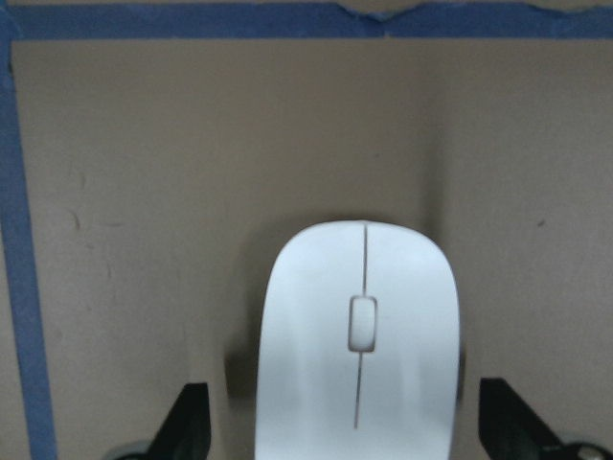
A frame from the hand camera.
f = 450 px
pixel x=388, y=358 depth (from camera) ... 13.1 centimetres
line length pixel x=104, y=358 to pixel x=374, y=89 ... 12.6 centimetres
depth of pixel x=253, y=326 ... 14.9 centimetres
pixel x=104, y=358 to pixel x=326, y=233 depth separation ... 2.3 centimetres
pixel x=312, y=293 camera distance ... 13.0 centimetres
